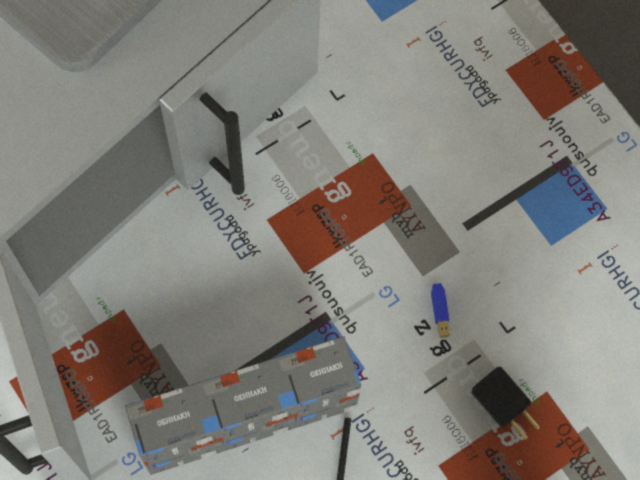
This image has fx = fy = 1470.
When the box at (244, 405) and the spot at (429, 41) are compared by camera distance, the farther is the spot at (429, 41).
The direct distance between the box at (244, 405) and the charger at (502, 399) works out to 21.1cm.
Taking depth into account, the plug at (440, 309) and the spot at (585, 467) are 16.8cm apart.
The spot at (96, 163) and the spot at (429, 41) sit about 30.3cm from each other.
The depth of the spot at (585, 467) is 114.7cm.
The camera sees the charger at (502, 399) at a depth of 114.2cm.
